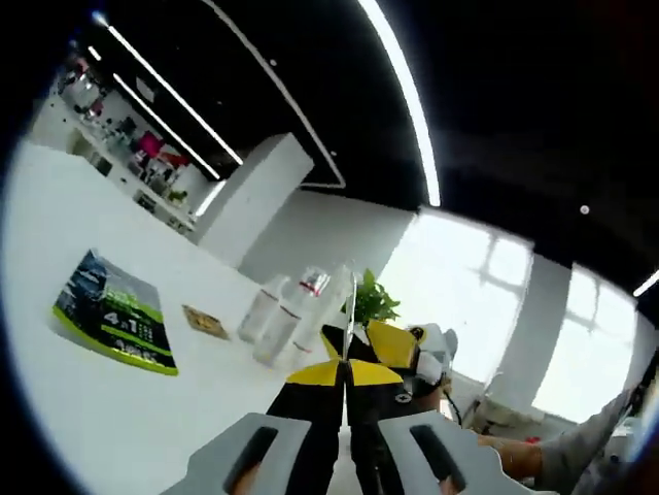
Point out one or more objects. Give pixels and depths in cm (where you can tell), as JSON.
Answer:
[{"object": "small gold sachet", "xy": [206, 321], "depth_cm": 25.9}, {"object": "green-and-black sachet", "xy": [111, 311]}]

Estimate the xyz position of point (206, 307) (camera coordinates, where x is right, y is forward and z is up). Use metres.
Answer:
(-0.221, 0.308, -0.078)

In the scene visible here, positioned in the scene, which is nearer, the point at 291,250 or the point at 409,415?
the point at 409,415

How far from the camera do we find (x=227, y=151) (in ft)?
12.257

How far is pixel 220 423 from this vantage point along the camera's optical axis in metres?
0.105

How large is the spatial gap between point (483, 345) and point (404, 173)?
88.53 inches

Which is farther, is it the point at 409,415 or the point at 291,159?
the point at 291,159

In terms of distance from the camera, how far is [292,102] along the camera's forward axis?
7.008ft

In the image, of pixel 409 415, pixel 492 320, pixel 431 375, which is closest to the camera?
pixel 409 415

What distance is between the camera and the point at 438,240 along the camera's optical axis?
2.533 metres

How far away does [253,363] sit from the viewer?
0.243 metres

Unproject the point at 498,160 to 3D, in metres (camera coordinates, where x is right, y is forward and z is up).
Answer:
(1.651, 1.649, 1.039)

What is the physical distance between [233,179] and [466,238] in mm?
3159

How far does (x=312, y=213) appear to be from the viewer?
3521mm

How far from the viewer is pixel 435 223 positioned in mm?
2663

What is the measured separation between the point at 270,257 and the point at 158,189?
7.755 feet

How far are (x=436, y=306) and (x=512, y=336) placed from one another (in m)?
0.989

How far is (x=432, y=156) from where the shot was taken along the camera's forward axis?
71.33 inches
